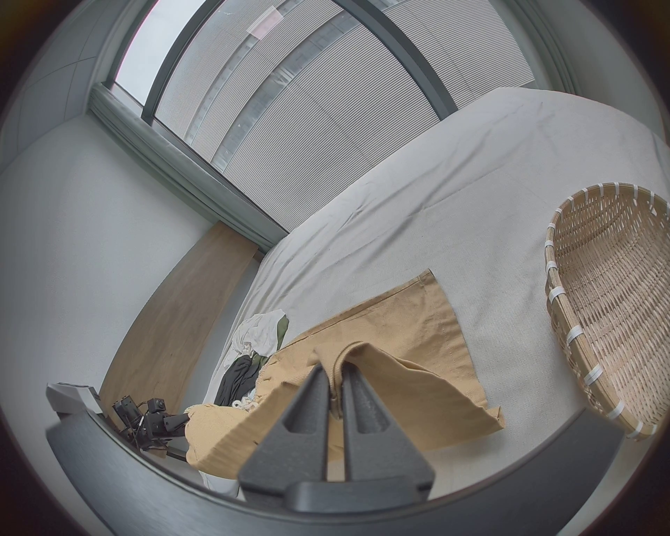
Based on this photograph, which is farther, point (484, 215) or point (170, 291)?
point (170, 291)

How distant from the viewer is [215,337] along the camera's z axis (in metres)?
0.891

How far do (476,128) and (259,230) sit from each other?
138.2 centimetres

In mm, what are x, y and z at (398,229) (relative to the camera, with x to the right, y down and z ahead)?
(155, -97, 421)

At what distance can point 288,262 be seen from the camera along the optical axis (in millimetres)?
869

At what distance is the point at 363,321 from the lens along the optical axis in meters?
0.327

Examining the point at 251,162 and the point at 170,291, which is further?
the point at 251,162

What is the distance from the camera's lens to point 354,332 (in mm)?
330

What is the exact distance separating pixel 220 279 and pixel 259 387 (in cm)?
92.6

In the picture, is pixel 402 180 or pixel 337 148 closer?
pixel 402 180

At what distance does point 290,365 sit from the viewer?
37.5cm

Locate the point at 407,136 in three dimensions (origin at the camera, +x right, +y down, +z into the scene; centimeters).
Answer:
(42.7, -77.8, 87.3)

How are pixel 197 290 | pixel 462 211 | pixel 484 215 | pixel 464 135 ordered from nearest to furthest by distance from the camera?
pixel 484 215 < pixel 462 211 < pixel 464 135 < pixel 197 290

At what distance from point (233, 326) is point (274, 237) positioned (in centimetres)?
72.3

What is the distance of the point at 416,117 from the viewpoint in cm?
79.6

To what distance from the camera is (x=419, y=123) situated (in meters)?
0.815

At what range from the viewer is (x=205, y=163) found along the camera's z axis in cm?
103.7

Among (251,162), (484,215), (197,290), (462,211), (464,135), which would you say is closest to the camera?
(484,215)

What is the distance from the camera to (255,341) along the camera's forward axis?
1.775 ft

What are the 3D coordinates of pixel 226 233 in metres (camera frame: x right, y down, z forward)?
(-0.826, -0.275, 1.252)

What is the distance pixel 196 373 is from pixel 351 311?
37.45 inches

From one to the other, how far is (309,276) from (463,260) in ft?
1.530

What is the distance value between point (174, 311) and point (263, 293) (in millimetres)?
536
